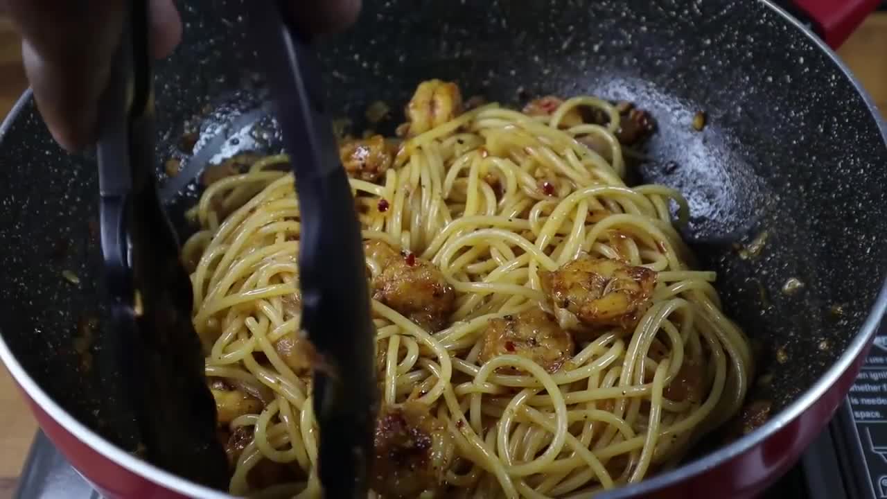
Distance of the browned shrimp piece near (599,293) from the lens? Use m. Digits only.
0.355
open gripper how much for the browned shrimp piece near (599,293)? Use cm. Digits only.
2.1
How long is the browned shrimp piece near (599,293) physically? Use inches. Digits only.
1.3
